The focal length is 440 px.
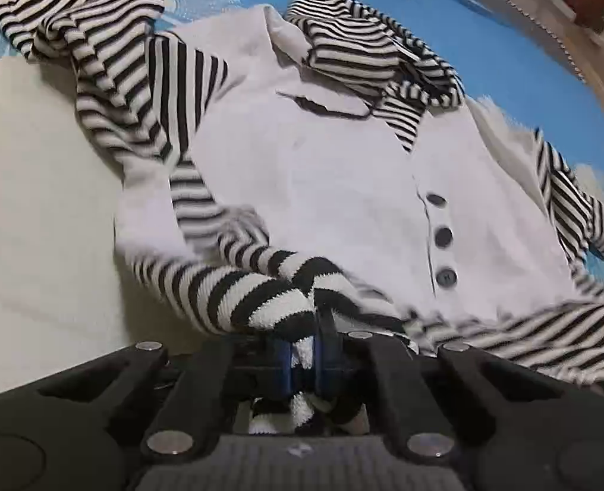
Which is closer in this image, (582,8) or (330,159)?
(330,159)

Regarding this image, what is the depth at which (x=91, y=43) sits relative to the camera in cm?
30.1

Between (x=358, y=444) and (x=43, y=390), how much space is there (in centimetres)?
5.9

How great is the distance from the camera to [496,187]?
19.25 inches

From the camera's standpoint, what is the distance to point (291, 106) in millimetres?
411

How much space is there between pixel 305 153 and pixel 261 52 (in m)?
0.140

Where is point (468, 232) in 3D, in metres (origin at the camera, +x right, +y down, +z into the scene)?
(0.164, -0.011, 0.416)

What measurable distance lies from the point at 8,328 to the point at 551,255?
0.518 m

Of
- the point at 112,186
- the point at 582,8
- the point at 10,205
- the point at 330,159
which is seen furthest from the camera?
the point at 582,8

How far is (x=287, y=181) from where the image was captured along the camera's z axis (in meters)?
0.359

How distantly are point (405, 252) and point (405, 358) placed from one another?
0.964 feet

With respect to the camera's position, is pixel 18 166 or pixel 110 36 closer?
pixel 18 166

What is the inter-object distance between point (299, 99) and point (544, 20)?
54.54 inches

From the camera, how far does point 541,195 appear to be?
1.714 feet

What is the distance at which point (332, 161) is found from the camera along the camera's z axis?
400 millimetres

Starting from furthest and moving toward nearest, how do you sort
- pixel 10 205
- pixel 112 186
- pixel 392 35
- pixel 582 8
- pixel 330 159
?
pixel 582 8, pixel 392 35, pixel 330 159, pixel 112 186, pixel 10 205

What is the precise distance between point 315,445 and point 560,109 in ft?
3.390

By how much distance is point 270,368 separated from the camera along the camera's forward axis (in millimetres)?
100

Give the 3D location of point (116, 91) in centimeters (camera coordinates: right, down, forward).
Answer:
(-14.4, -11.7, 30.7)

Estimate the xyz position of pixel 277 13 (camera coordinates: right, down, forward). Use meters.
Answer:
(-0.030, -0.272, 0.471)

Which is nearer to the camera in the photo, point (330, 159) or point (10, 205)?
point (10, 205)

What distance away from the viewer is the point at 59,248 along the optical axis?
0.259 meters

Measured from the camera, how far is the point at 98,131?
0.308 m
